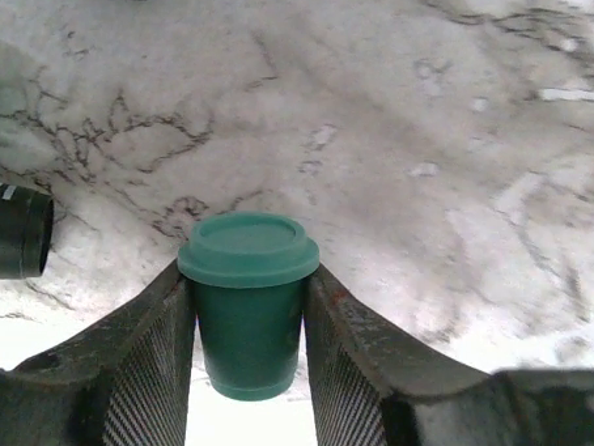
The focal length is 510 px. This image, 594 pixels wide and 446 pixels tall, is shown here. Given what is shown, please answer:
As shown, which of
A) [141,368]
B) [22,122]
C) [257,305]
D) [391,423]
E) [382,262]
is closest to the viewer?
[391,423]

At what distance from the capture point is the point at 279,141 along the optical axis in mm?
158

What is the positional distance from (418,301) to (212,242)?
79 millimetres

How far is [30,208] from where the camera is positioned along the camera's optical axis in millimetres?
132

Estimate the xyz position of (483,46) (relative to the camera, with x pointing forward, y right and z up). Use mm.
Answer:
(163, 58, 55)

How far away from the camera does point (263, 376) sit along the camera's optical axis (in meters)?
0.133

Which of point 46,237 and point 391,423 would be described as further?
point 46,237

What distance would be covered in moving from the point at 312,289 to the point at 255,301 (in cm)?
1.4

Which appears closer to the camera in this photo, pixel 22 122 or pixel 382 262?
pixel 22 122

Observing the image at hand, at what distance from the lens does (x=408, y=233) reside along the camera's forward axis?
0.168 meters

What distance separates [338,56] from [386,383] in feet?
0.385

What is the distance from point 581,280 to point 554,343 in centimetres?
2.3

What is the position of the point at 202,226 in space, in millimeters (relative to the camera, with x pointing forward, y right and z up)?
(132, -25, -1)

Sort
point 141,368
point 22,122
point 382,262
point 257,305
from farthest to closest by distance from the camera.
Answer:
point 382,262
point 22,122
point 257,305
point 141,368

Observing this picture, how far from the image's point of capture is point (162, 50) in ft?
0.491

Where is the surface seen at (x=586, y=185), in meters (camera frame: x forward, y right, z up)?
(0.174, 0.095, 0.013)

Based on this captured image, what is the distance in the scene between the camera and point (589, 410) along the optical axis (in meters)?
0.034

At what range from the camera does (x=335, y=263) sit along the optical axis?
166mm

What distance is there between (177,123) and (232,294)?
6.1 cm

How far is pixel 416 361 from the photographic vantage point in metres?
0.078

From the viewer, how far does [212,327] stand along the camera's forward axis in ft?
0.421

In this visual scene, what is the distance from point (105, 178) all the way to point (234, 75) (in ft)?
0.166

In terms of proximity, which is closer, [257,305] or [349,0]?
[257,305]
